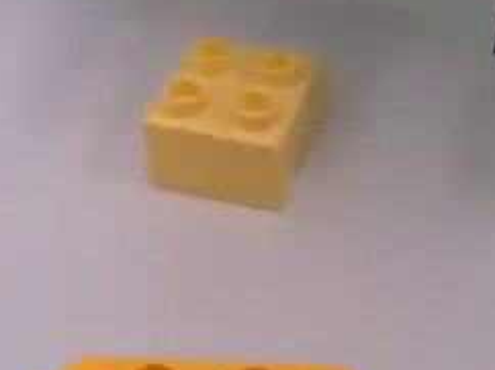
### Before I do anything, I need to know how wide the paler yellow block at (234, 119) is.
38 millimetres

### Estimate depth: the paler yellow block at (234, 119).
173 millimetres

